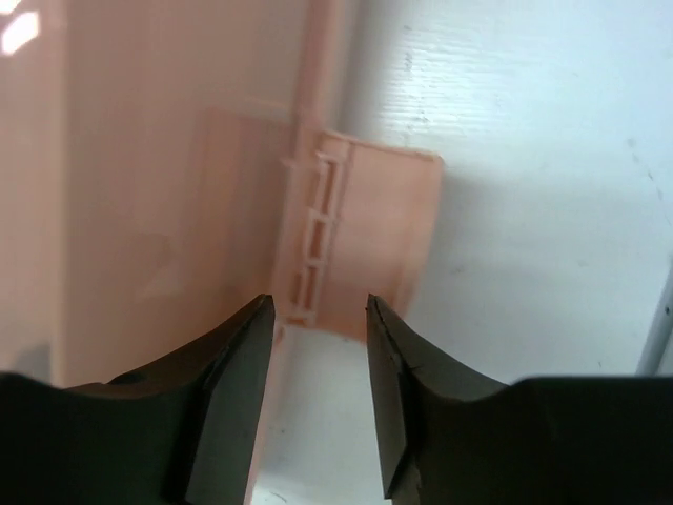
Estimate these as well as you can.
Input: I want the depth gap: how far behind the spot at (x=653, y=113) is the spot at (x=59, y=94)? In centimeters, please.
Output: 3.7 centimetres
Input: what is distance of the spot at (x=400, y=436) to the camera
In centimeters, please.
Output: 7.7 centimetres
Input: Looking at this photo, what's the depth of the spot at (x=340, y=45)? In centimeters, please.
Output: 24.4 centimetres
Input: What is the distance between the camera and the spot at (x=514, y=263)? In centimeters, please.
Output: 26.3 centimetres
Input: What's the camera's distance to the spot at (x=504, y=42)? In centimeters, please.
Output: 23.2 centimetres
